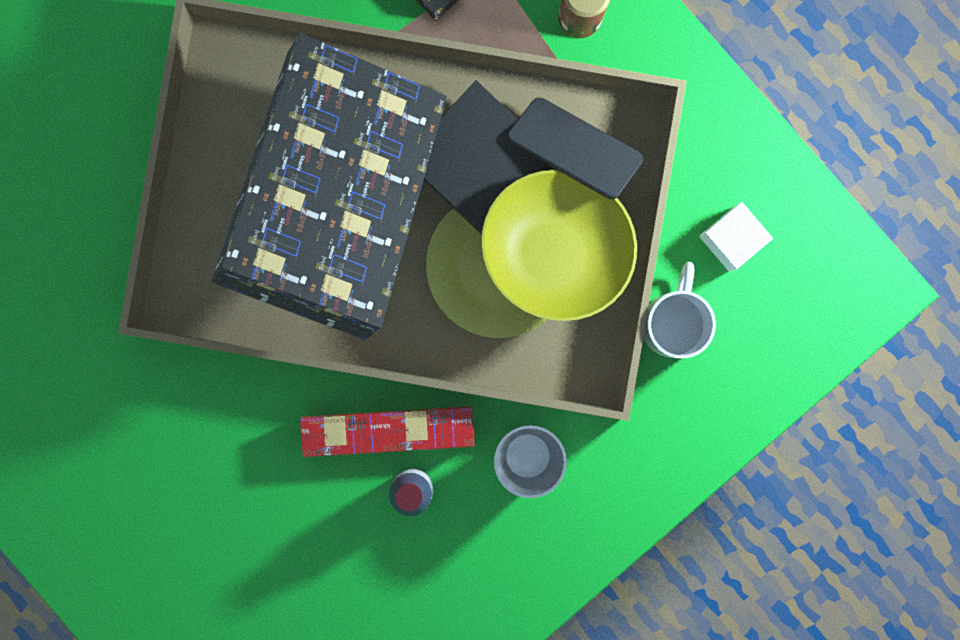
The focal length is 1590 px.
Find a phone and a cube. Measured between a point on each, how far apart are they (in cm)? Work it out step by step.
Phone: at (575, 148), depth ≈ 184.5 cm
Cube: at (735, 237), depth ≈ 185.7 cm
Gap in the image plane ≈ 21.4 cm
Depth gap = 185.7 - 184.5 = 1.2 cm
Distance = √(gap in the image plane² + depth gap²) = √(21.4² + 1.2²) = 21.4 cm
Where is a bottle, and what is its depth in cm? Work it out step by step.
Position in the image: (411, 492)
Opposite edges: (393, 483), (430, 501)
Size in the image = √((430 - 393)² + (501 - 483)²) = 41 px
Real size ≈ 4.7 cm
Depth = focal length · real size / size in the image = 1590 · 4.7 / 41 = 182.3 cm
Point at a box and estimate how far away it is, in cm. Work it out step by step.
Position in the image: (387, 431)
Opposite edges: (301, 437), (472, 426)
Size in the image = √((472 - 301)² + (437 - 426)²) = 171 px
Real size ≈ 20.1 cm
Depth = focal length · real size / size in the image = 1590 · 20.1 / 171 = 186.9 cm
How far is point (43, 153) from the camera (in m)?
1.91
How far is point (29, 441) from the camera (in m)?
1.91
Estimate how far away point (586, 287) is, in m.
1.84
